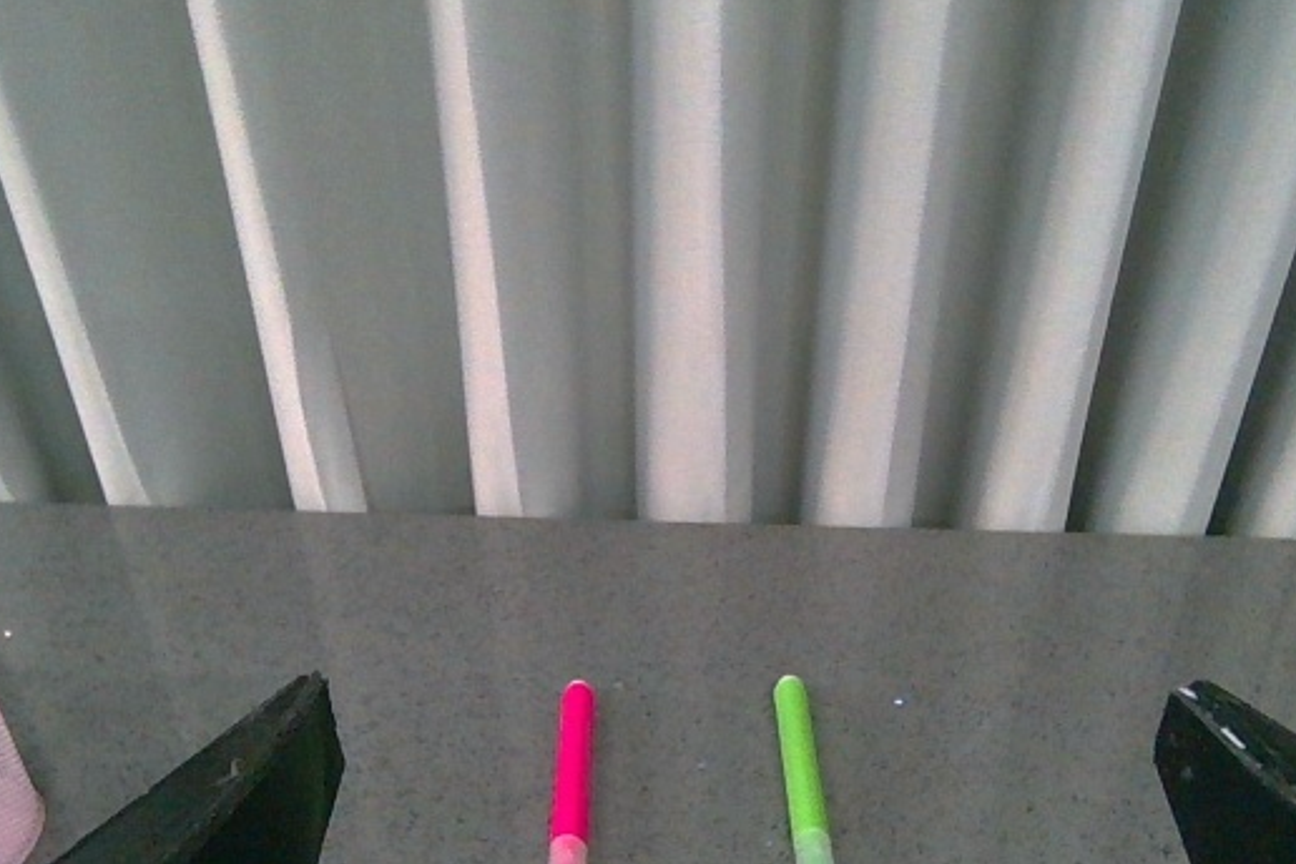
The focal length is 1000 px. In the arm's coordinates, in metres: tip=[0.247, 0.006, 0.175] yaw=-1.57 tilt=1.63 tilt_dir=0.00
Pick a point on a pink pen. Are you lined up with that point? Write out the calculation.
Pink pen: pixel (573, 774)
Spot straight below the gripper: below the picture
Offset right in the picture ≈ -0.048 m
Offset up in the picture ≈ 0.259 m
Picture right, in the arm's axes = (cos(yaw), sin(yaw)) = (cos(-1.57), sin(-1.57)) = (0.001, -1.000)
Picture up, in the arm's axes = (-sin(yaw), cos(yaw)) = (1.000, 0.001)
Move = offset right × picture right + offset up × picture up = -0.048 × (0.001, -1.000) + 0.259 × (1.000, 0.001) = (0.259, 0.048) m
Goal = tip + move = (0.247, 0.006) + (0.259, 0.048) = (0.506, 0.054) m
Distance to move = √(0.259² + 0.048²) = 0.263 m
Lined up (within 0.02 m)? 0.263 ≥ 0.02, so no
